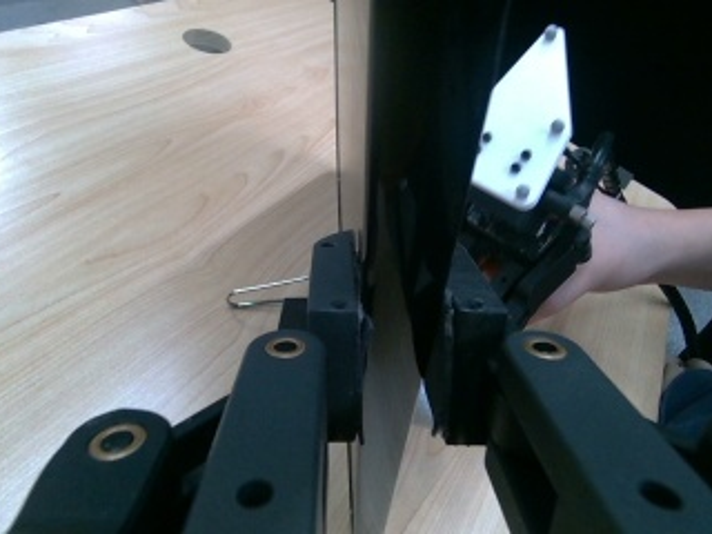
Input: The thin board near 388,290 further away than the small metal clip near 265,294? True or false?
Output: False.
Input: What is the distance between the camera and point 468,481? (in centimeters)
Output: About 26.8 centimeters.
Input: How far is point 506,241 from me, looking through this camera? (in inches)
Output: Approximately 9.8 inches.
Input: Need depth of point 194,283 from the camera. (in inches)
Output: Roughly 11.6 inches from the viewpoint.
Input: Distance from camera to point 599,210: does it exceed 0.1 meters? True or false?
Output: True.
